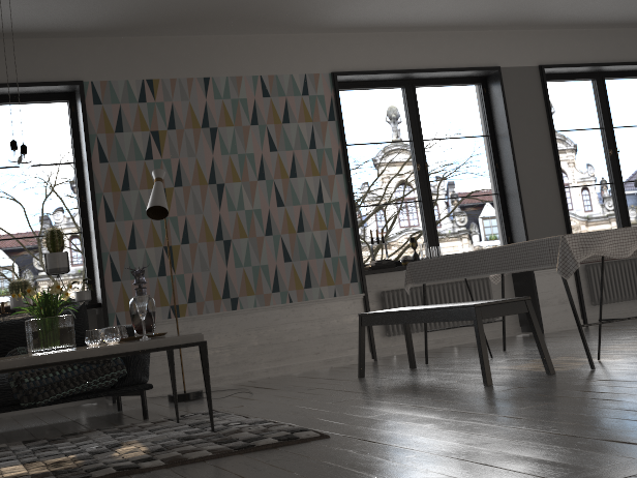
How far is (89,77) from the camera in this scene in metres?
7.46

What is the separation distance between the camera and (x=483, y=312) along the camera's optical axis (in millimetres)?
5312

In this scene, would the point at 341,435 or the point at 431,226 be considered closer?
the point at 341,435

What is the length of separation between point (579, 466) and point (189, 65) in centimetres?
573

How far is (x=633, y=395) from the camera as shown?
4.17 metres

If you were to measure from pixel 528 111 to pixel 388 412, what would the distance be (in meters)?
5.29

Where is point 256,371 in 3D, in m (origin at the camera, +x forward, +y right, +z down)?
(7.73, -0.52, 1.11)

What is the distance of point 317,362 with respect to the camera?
7953 mm

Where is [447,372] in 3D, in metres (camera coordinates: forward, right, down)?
(6.25, 0.86, 0.89)

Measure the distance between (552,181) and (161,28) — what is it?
415 centimetres

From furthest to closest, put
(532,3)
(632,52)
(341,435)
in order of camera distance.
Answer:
(632,52), (532,3), (341,435)

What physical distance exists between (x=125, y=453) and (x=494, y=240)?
42597 mm

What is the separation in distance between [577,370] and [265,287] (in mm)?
3146

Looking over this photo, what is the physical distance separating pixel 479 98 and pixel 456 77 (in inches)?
18.6

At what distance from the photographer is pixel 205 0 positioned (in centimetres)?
700

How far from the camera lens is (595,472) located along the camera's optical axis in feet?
9.01

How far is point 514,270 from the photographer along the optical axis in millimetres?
5885

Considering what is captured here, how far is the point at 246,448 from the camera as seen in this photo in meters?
3.92

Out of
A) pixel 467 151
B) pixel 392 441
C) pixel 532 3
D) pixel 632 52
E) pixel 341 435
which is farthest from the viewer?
pixel 467 151

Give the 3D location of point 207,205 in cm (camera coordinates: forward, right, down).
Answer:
(774, -95, -29)

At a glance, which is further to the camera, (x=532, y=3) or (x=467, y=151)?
(x=467, y=151)

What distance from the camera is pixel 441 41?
884 centimetres
